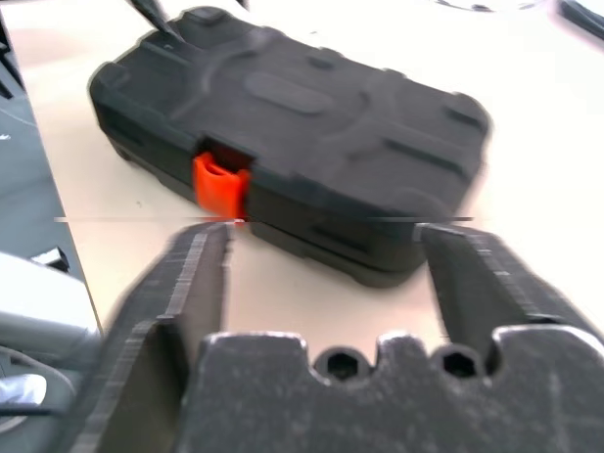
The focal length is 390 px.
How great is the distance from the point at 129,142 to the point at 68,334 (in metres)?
0.248

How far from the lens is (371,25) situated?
1.371 feet

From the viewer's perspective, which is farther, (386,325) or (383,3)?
(383,3)

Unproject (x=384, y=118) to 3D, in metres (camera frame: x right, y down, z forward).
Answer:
(0.046, -0.060, 0.215)

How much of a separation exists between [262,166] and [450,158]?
9.5cm

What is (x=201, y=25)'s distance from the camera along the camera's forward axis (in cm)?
26.3

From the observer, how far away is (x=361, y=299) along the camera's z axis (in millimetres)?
213

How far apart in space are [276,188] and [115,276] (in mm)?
109

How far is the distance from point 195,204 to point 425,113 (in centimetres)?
15.0

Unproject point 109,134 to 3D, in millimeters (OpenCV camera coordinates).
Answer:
(-124, -59, 247)

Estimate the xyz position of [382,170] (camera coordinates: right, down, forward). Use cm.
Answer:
(4.0, -2.8, 19.1)

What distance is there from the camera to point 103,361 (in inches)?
2.48

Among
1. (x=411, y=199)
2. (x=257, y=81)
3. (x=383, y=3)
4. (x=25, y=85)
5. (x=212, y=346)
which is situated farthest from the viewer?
(x=383, y=3)

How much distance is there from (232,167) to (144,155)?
0.230 ft

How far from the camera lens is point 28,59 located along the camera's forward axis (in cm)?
34.2

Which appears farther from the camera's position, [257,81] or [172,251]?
[257,81]

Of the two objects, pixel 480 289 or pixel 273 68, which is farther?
pixel 273 68

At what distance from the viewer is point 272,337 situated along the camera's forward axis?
6.2cm

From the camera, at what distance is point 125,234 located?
0.235 m

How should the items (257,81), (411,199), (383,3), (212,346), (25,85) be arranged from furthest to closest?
(383,3), (25,85), (257,81), (411,199), (212,346)

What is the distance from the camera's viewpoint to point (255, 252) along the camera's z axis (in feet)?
0.744

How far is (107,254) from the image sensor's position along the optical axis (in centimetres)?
22.6

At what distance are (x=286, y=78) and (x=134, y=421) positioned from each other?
21.1 cm
